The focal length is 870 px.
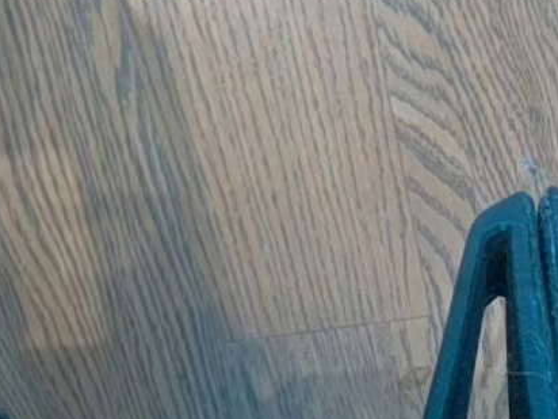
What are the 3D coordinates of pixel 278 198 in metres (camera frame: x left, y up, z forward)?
(-0.002, 0.005, 0.491)

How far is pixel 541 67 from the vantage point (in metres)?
0.431

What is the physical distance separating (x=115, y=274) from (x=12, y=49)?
5.20 inches

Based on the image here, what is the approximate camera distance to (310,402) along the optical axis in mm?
535

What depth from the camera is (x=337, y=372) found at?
20.62 inches

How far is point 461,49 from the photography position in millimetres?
438

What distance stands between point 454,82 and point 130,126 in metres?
0.174

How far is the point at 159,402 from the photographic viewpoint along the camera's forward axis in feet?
1.829

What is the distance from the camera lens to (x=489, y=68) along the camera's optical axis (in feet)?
1.435

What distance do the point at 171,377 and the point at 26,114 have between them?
0.563 feet

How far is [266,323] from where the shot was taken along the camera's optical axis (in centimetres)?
52.1

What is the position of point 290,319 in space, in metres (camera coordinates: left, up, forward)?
(-0.009, -0.065, 0.517)

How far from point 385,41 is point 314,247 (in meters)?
0.122

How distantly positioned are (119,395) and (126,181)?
14.1 cm

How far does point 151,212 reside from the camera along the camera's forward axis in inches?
20.10

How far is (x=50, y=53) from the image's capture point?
0.488 m

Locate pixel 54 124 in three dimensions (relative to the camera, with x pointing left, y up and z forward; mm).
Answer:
(114, 44, 503)
